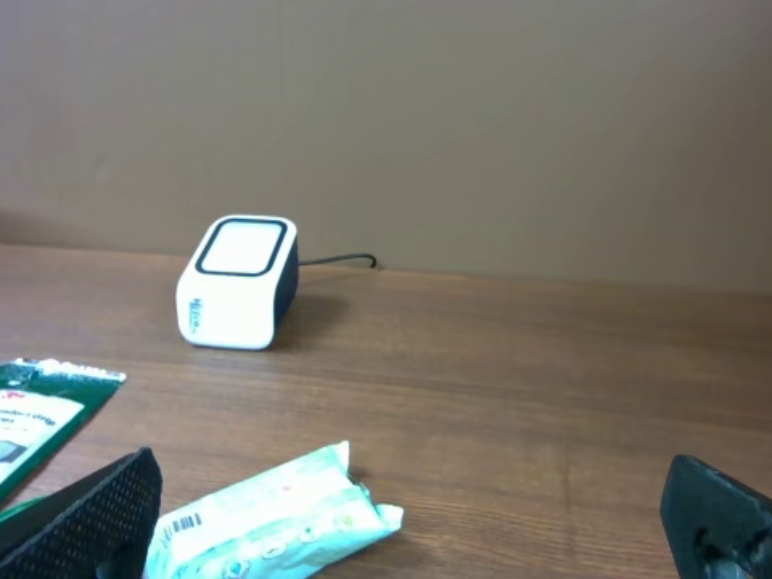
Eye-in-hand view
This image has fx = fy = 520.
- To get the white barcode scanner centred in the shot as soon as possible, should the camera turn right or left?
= left
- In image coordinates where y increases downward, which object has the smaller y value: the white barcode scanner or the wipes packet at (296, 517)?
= the white barcode scanner
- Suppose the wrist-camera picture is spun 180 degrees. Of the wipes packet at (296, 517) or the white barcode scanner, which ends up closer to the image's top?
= the wipes packet
